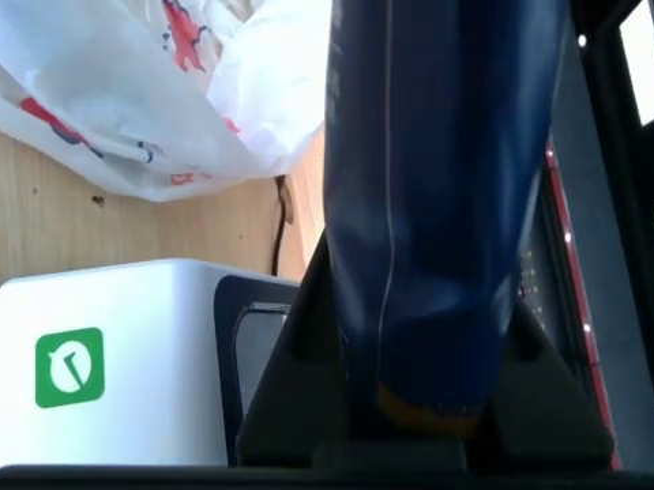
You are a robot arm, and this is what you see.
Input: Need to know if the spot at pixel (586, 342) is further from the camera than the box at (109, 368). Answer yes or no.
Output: Yes.
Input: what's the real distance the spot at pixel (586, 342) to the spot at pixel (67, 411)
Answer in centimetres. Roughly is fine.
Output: 232 cm.
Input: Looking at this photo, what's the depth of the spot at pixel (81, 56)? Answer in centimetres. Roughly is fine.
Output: 14 cm.
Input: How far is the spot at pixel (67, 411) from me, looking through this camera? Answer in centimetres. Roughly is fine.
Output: 12 cm.
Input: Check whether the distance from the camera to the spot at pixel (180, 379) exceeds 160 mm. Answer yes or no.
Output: No.
